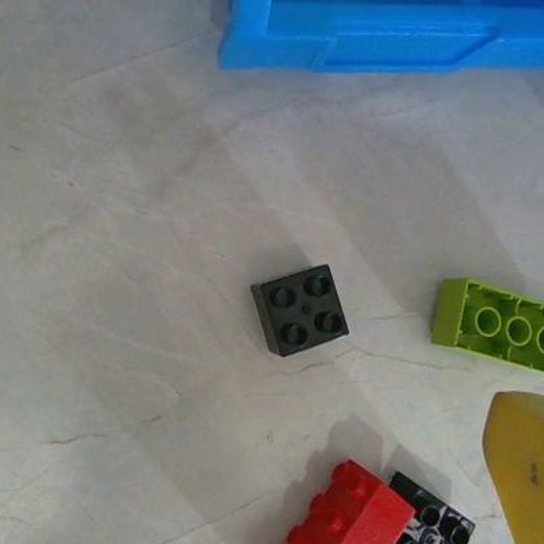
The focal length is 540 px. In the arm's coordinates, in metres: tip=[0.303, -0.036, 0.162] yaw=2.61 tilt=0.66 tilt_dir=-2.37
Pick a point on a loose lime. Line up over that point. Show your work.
Loose lime: pixel (508, 327)
Where the gripper would land: (163, 361)
Error right in the image ≈ 0.159 m
Error up in the image ≈ 0.011 m
Image right, in the arm's axes = (cos(yaw), sin(yaw)) = (cos(2.61), sin(2.61)) = (-0.862, 0.507)
Image up, in the arm's axes = (-sin(yaw), cos(yaw)) = (-0.507, -0.862)
Move = error right * image right + error up * image up = 0.159 * (-0.862, 0.507) + 0.011 * (-0.507, -0.862) = (-0.143, 0.071) m
New position = tip + move = (0.303, -0.036) + (-0.143, 0.071) = (0.160, 0.035) m
Length of the move = sqrt((-0.143)^2 + 0.071^2) = 0.160 m
Lined up before moving (within 0.02 m)? 0.160 >= 0.02, so no
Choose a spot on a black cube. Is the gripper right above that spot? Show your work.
Black cube: pixel (300, 309)
Where the gripper would land: (163, 361)
Error right in the image ≈ 0.055 m
Error up in the image ≈ 0.021 m
Image right, in the arm's axes = (cos(yaw), sin(yaw)) = (cos(2.61), sin(2.61)) = (-0.862, 0.507)
Image up, in the arm's axes = (-sin(yaw), cos(yaw)) = (-0.507, -0.862)
Move = error right * image right + error up * image up = 0.055 * (-0.862, 0.507) + 0.021 * (-0.507, -0.862) = (-0.058, 0.010) m
New position = tip + move = (0.303, -0.036) + (-0.058, 0.010) = (0.245, -0.026) m
Length of the move = sqrt((-0.058)^2 + 0.010^2) = 0.059 m
Lined up (within 0.02 m)? 0.059 >= 0.02, so no
